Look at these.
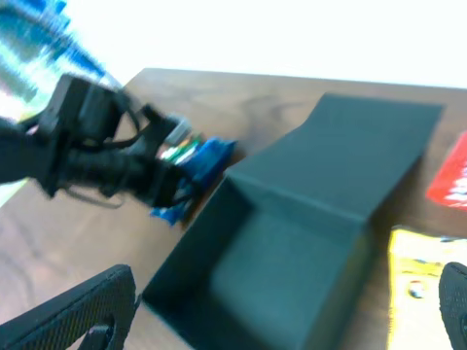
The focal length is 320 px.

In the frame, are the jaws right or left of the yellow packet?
left
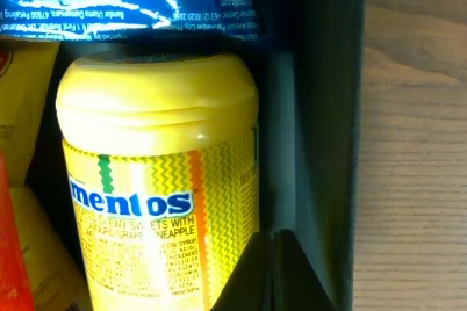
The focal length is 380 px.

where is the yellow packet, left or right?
left
